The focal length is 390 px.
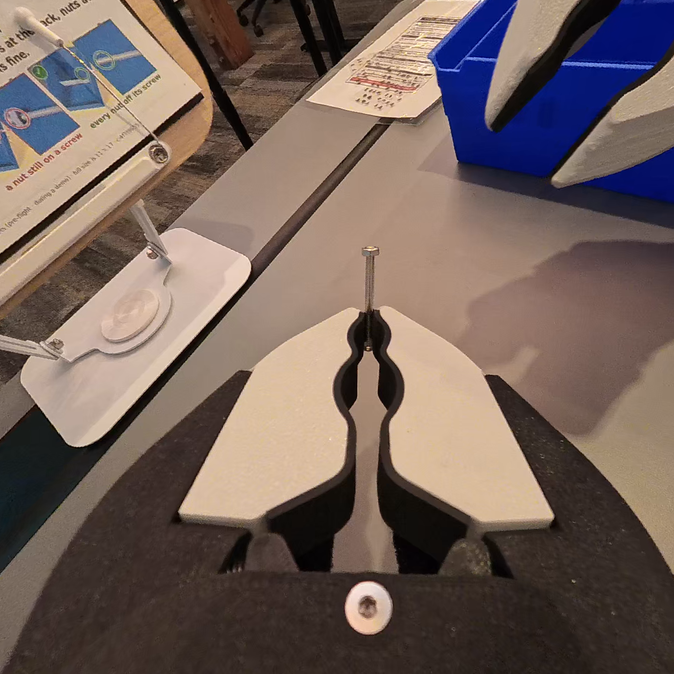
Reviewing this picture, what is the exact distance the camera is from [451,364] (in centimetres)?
9.7

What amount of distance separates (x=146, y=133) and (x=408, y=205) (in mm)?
222

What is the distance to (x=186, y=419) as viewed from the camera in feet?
0.28

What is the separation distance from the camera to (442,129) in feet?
1.37

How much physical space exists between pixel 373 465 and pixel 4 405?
38.4cm

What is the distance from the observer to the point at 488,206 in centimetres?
33.9

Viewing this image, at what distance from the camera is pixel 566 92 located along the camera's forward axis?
25.6 cm

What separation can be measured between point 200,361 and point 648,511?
33.6 centimetres

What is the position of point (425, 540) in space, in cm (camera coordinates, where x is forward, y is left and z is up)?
(7.0, -1.7, -3.7)

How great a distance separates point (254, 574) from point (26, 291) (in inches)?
11.26

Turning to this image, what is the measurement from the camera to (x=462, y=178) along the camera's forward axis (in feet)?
1.21

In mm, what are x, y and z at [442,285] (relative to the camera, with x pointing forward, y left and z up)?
(311, -88, 43)

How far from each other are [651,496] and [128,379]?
400mm

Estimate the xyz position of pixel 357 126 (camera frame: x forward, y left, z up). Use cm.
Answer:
(47.9, -2.9, 26.1)

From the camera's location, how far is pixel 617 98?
9.3cm

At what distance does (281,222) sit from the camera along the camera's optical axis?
0.43 m

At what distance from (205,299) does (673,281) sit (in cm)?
38.9

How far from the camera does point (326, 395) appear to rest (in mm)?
89
